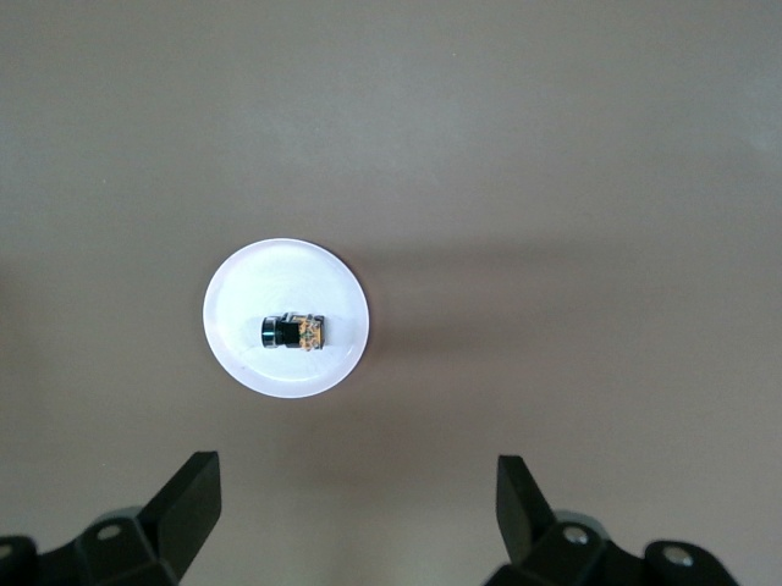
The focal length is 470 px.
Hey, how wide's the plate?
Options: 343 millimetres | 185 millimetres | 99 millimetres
185 millimetres
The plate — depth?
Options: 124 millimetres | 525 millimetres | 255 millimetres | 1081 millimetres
525 millimetres
